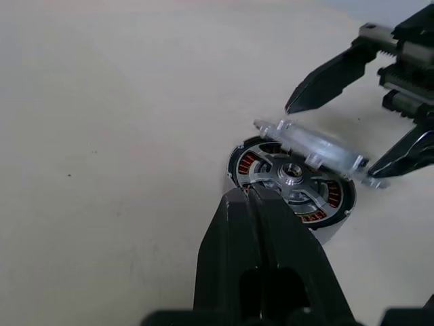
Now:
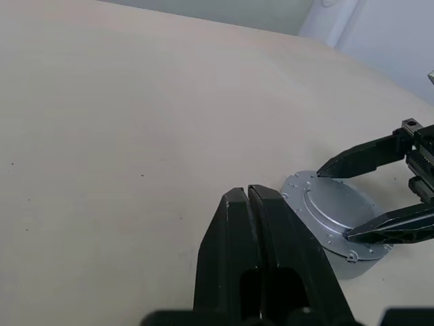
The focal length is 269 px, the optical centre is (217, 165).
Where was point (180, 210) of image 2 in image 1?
[109, 205]
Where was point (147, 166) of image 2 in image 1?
[68, 162]
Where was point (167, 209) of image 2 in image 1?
[93, 207]
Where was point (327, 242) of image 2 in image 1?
hidden
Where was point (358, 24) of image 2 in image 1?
out of view
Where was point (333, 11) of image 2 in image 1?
out of view
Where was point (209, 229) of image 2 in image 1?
on the gripper
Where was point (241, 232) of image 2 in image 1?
on the gripper
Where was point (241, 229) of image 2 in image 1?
on the gripper
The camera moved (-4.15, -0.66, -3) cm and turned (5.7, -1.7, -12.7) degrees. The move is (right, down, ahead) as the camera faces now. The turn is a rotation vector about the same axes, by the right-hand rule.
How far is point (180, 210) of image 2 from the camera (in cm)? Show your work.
Same point in image 1: (109, 205)
Lens distortion: small
With the camera's turn undone = (109, 205) rotated by (-5.7, 1.7, 12.7) degrees = (107, 208)
Shift in x = 107 − 180 = -73 px
Pixels from centre = 107 − 217 = -110 px
Depth = (focal length × move right − pixels from centre × move ahead) ÷ shift = (269 × (-4.15) − (-110) × (-3)) ÷ (-73) = (-1116.35 − 330) ÷ (-73) = -1446.35 ÷ (-73) = 19.8 cm
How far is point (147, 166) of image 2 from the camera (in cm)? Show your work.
Same point in image 1: (68, 162)
Lens distortion: small
With the camera's turn undone = (68, 162) rotated by (-5.7, 1.7, 12.7) degrees = (80, 157)
Shift in x = 80 − 147 = -67 px
Pixels from centre = 80 − 217 = -137 px
Depth = (focal length × move right − pixels from centre × move ahead) ÷ shift = (269 × (-4.15) − (-137) × (-3)) ÷ (-67) = (-1116.35 − 411) ÷ (-67) = -1527.35 ÷ (-67) = 22.8 cm
